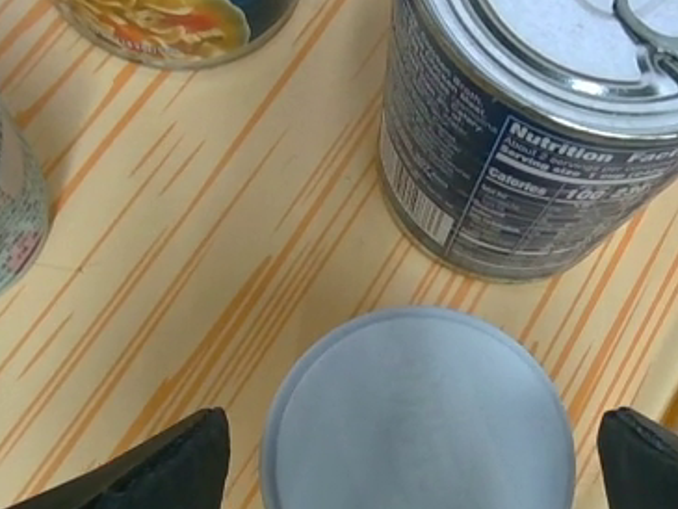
Could you estimate how far the spot at pixel [331, 106] is from the camera? No need to be exact. Reply in plain English.
Answer: Roughly 248 mm.
Which would the camera see as farther away: the spot at pixel [119, 49] or the spot at pixel [524, 418]? Reply in plain English.
Answer: It's the spot at pixel [119, 49].
From where this photo was taken, how far away is the spot at pixel [604, 337]? No need to be exact. Reply in plain English.
Answer: Looks like 225 mm.
What distance is the spot at pixel [242, 396] from the camera at? No need to be exact. Reply in plain English.
Answer: The camera is 219 mm from the spot at pixel [242, 396].
What depth does the camera see the spot at pixel [75, 97] at? No need to be exact. Reply in plain English.
Answer: Its depth is about 241 mm.
From the spot at pixel [658, 326], how far is the spot at pixel [75, 97]? No need to be exact. Reply in plain English.
Answer: 198 mm
